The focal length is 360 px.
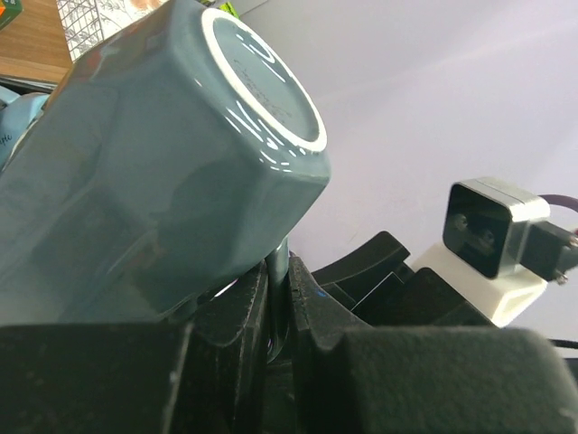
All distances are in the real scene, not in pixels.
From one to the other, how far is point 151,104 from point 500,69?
0.693 metres

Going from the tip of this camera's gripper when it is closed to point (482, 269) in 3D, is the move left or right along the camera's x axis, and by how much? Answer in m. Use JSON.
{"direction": "right", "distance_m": 0.104}

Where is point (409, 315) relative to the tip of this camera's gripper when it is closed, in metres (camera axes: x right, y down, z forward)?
(0.067, 0.031, 0.031)

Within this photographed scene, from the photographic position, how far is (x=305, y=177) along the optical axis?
0.109 metres

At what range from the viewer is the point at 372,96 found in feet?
2.322

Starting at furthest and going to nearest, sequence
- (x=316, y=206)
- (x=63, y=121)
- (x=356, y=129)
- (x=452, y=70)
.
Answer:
(x=316, y=206) > (x=356, y=129) > (x=452, y=70) > (x=63, y=121)

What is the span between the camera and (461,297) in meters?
0.168

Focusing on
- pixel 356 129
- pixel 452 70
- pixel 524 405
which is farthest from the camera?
pixel 356 129

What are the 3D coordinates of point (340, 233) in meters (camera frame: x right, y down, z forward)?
(0.130, 0.030, 0.782)

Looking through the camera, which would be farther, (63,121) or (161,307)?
(161,307)

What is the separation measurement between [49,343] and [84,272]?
0.312 ft

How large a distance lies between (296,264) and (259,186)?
0.038 m

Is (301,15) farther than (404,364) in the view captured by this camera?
Yes

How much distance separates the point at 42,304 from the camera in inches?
4.62

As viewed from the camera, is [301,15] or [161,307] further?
[301,15]

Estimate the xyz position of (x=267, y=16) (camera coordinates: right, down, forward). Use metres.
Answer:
(-0.032, -0.454, 0.785)

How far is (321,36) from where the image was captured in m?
0.737

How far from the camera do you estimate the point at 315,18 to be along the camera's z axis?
73.7 cm

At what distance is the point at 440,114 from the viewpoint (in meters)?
0.657

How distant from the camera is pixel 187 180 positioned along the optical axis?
10.3cm

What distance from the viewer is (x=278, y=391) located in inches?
5.59

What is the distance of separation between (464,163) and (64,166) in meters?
0.684

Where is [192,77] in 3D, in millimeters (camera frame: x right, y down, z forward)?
(-24, -38, 94)

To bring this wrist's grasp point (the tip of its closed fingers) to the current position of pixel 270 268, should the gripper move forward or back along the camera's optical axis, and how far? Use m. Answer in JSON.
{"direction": "back", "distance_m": 0.023}

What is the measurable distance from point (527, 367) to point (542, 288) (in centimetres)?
17.4

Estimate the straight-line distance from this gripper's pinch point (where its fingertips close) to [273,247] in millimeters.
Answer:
22

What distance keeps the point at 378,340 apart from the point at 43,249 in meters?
0.121
